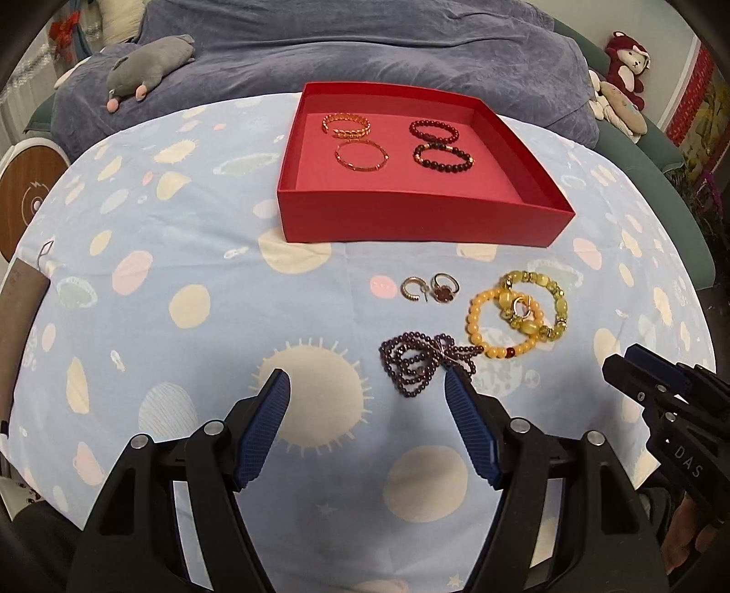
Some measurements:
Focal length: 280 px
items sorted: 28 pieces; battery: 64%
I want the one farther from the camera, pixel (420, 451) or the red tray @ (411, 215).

I think the red tray @ (411, 215).

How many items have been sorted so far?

28 pieces

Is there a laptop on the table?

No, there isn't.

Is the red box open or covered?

The red box is open at the top.

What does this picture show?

Black gripper fingers reach over a table with a light blue patterned cloth, where beaded jewelry lies in and near a red box, with a grey-blue covered sofa and plush toys behind.

